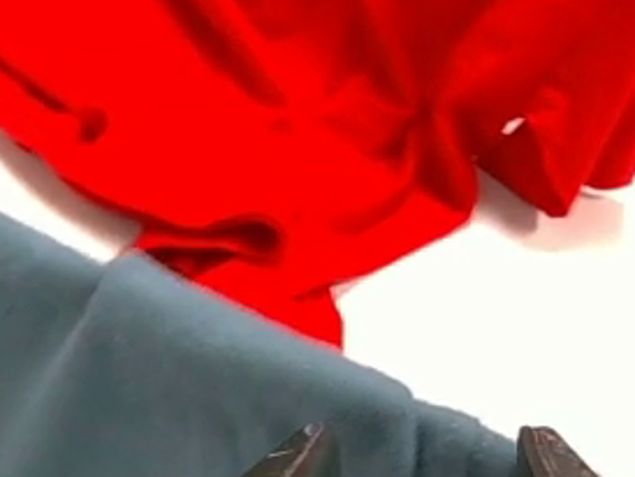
1. what is distance of the spot at pixel [17, 413] to the camera
Answer in centimeters. Format: JSON
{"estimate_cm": 18}
2. Can you estimate how far the spot at pixel [98, 19] is from the spot at pixel [17, 413], in centimeters? Format: JSON
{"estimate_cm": 40}
3. Which lies at a shorter distance from the camera: the spot at pixel [578, 283] or the spot at pixel [19, 434]? Format: JSON
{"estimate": "spot at pixel [19, 434]"}
